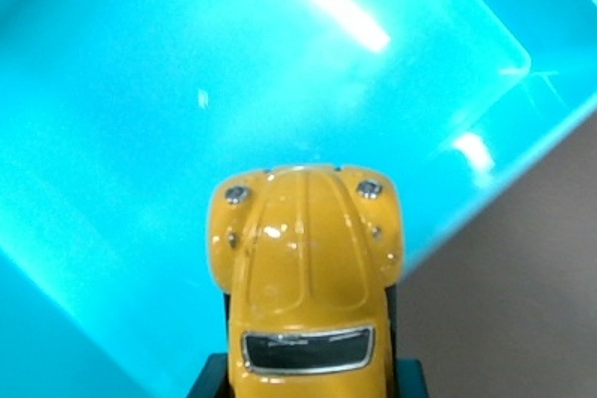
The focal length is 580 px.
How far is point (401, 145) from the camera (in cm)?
32.8
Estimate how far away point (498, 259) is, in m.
0.337
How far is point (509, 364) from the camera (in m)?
0.348
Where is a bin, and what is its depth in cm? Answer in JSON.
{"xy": [45, 95], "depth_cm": 32.9}
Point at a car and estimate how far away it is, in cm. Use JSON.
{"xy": [305, 343], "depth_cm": 13.1}
